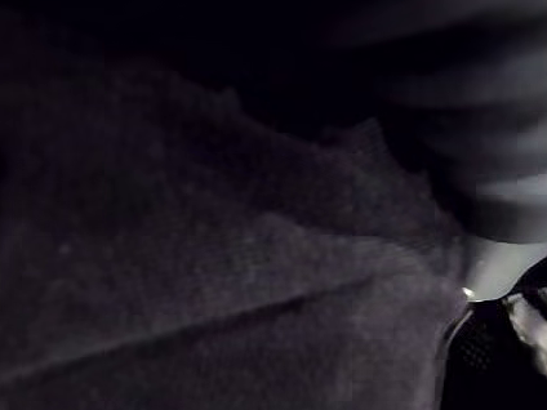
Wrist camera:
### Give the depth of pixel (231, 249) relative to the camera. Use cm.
I'd estimate 7.2 centimetres.

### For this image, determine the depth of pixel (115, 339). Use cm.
It's about 7.6 centimetres away.

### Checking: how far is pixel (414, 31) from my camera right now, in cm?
Its depth is about 6.2 centimetres.

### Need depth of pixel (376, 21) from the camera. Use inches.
It's roughly 2.4 inches from the lens.

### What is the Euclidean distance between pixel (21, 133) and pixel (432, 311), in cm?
They're about 8.9 centimetres apart.

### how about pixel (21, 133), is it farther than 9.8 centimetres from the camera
No.

